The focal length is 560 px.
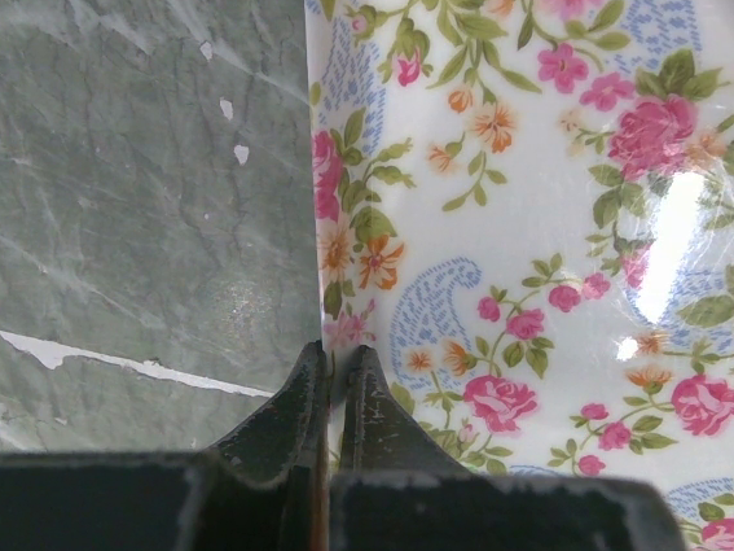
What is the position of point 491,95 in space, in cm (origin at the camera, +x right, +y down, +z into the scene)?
(2.7, -3.9, 12.3)

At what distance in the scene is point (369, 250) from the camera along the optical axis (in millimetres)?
141

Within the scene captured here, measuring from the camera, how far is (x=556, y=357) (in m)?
0.145

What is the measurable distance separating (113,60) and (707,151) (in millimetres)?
137

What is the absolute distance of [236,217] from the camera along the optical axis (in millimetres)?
144

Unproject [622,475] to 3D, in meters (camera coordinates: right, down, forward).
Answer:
(0.073, 0.057, 0.156)

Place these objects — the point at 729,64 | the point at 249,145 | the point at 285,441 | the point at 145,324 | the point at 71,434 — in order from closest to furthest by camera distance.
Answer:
the point at 285,441 < the point at 729,64 < the point at 249,145 < the point at 145,324 < the point at 71,434

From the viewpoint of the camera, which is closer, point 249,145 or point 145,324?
point 249,145

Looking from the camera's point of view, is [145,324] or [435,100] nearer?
[435,100]

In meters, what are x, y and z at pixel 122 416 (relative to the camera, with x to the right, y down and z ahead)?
(-0.077, 0.045, 0.175)

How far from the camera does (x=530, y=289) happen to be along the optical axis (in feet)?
0.455

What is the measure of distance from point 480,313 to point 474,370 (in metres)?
0.017

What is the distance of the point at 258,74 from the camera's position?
130 mm

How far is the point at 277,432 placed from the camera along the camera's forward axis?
86mm

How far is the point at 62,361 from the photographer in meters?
0.170

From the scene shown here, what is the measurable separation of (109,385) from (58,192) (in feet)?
0.199

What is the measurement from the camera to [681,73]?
0.116 meters

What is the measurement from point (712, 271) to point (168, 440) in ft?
0.529

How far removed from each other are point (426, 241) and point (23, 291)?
117 mm

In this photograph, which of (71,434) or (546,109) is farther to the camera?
(71,434)

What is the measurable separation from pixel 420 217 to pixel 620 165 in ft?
0.152

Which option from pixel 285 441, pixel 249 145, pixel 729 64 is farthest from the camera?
pixel 249 145

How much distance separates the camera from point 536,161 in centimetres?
12.7
